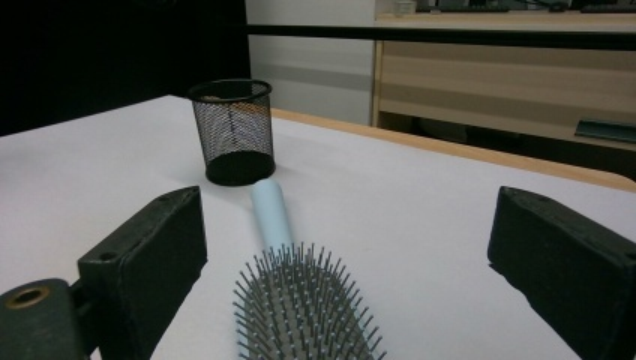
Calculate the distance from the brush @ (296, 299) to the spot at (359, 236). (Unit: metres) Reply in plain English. Straight-line distance, the brush @ (296, 299) to the spot at (359, 236): 0.116 metres.
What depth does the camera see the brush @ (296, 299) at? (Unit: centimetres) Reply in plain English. From the lens, the brush @ (296, 299) is about 17.6 centimetres away.
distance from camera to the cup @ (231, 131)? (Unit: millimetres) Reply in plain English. The z-distance from the camera to the cup @ (231, 131) is 329 millimetres.
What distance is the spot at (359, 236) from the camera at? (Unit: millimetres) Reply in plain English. The spot at (359, 236) appears at a camera distance of 281 millimetres.
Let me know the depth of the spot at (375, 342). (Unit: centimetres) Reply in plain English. Looking through the camera, the spot at (375, 342) is about 18.4 centimetres away.
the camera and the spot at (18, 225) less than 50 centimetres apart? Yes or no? Yes.
